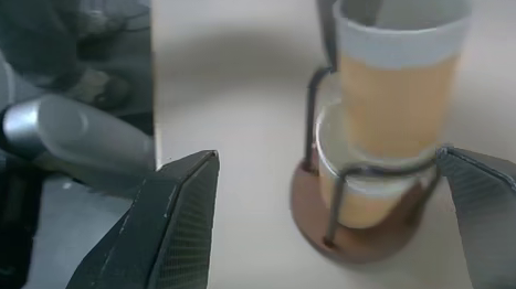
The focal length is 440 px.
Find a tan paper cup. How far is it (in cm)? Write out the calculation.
Position in the image: (399, 62)
Edges: (341, 74), (455, 65)
Span in the image = √((455 - 341)² + (74 - 65)²) = 114 px
True span ≈ 5.5 cm
Depth = focal length × true span / span in the image = 440 × 5.5 / 114 = 21.2 cm
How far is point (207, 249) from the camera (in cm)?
8.8
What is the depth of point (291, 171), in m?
0.347
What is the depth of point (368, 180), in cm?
25.7
